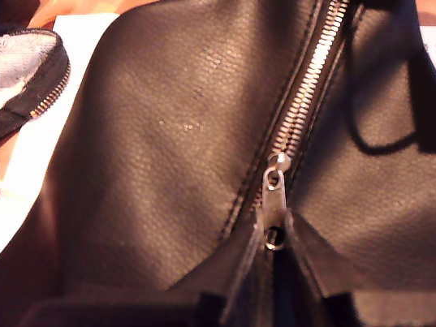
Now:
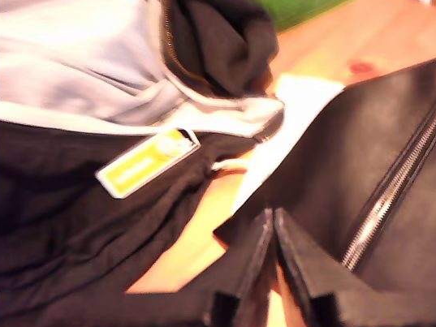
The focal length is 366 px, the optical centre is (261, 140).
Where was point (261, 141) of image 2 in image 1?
[28, 116]
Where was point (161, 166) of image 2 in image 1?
out of view
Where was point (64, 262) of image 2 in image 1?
out of view
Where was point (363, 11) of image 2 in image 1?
out of view
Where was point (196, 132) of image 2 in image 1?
out of view
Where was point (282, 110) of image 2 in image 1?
[56, 50]
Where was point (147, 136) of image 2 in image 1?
out of view
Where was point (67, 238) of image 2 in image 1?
out of view
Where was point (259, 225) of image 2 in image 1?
on the gripper
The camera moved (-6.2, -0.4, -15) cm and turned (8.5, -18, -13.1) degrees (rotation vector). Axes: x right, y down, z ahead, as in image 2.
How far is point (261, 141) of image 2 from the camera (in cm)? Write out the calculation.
In image 1: (28, 116)
Lens distortion: small
Without the rotation = (28, 116) rotated by (-8.5, 18, 13.1) degrees = (171, 137)
Disparity in x = 171 - 261 = -90 px
Pixels from centre = 171 - 261 = -90 px
Depth = (focal length * move right - pixels from centre * move ahead) / disparity = (366 * (-6.2) - (-90) * (-15)) / (-90) = (-2269.2 - 1350) / (-90) = -3619.2 / (-90) = 40.2 cm
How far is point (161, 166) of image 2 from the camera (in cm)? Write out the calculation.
In image 1: out of view, so can't triangulate
Estimated depth: about 40.1 cm
